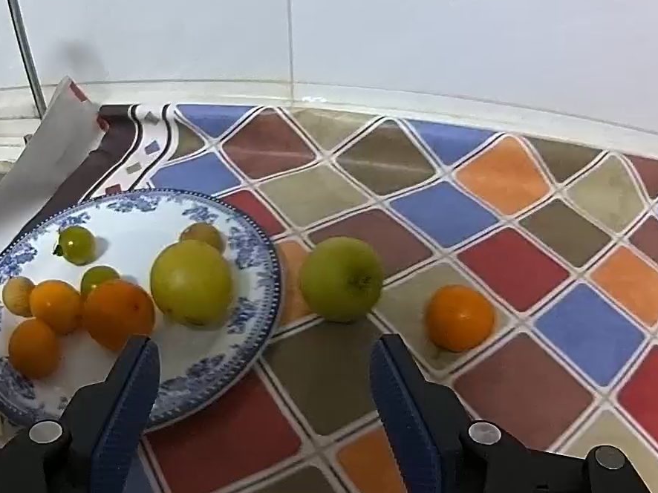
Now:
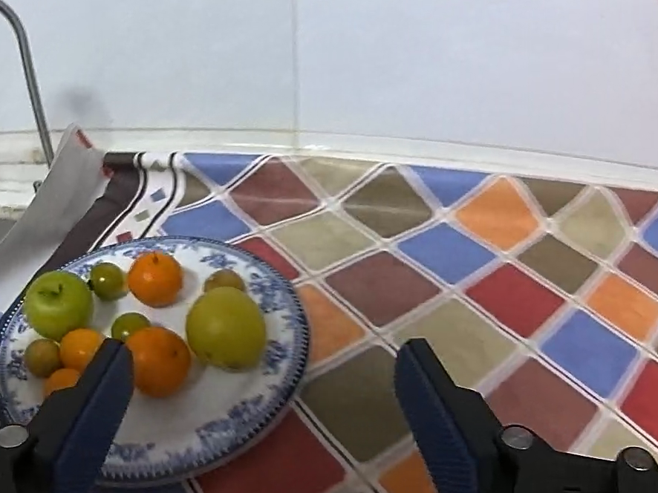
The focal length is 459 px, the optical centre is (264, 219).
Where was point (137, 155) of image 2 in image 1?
[131, 107]
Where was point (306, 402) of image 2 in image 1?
[270, 363]
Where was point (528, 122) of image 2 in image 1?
[539, 80]
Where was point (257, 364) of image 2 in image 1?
[223, 322]
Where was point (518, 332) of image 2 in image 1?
[512, 304]
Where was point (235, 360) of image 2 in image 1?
[198, 316]
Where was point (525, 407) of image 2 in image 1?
[511, 387]
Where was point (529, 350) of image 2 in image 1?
[523, 325]
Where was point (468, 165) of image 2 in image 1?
[474, 122]
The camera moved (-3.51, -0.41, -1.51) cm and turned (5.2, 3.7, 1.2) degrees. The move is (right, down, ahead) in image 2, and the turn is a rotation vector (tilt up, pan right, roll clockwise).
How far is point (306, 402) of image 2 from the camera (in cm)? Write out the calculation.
In image 1: (270, 363)
Lens distortion: too large to triangulate
Depth ~ 25.6 cm
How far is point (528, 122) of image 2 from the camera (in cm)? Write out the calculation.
In image 1: (539, 80)
Lens distortion: too large to triangulate
Depth ~ 38.8 cm
